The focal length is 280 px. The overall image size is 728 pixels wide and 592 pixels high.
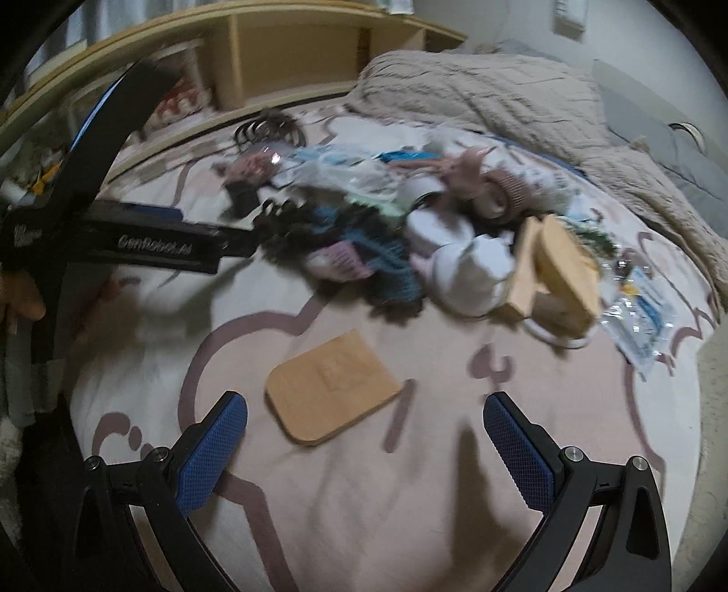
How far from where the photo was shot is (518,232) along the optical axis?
19.4 centimetres

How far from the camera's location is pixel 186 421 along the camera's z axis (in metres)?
0.110

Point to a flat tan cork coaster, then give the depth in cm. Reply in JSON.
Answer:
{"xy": [331, 386], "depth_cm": 12.5}

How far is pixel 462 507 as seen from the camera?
0.095 m

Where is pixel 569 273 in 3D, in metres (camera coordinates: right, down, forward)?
(0.127, -0.026, 0.141)

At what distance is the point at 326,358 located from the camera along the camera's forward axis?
134 mm

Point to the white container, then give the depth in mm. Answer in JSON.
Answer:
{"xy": [472, 279], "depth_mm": 150}

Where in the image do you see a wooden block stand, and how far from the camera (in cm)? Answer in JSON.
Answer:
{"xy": [554, 278], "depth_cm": 14.8}

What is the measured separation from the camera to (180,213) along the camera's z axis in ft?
0.636

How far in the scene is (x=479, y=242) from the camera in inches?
5.68

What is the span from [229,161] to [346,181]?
0.475ft

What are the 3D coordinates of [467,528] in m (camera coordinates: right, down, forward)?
(0.043, 0.091, 0.088)

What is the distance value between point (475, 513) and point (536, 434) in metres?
0.051

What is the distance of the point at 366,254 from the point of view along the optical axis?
161 millimetres

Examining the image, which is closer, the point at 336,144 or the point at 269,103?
the point at 336,144

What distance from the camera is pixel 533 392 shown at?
0.130 m

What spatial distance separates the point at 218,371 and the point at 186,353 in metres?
0.025

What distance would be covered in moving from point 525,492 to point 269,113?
0.372 meters

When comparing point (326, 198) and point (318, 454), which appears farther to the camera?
point (326, 198)

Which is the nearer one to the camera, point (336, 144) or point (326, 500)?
point (326, 500)

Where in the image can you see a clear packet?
(645, 309)
